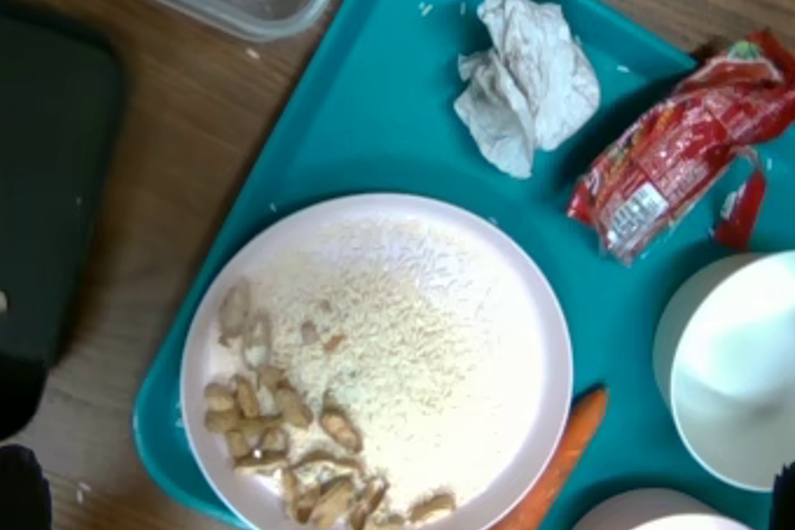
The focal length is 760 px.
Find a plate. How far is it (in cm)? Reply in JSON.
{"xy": [426, 229], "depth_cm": 36.0}
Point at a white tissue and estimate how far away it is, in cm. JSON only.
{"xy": [531, 99], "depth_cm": 32.7}
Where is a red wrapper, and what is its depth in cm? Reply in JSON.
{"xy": [728, 110], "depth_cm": 35.4}
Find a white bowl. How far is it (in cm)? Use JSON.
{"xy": [779, 332], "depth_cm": 38.5}
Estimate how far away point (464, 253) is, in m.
0.36
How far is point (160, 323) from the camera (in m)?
0.36
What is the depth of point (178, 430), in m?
0.37
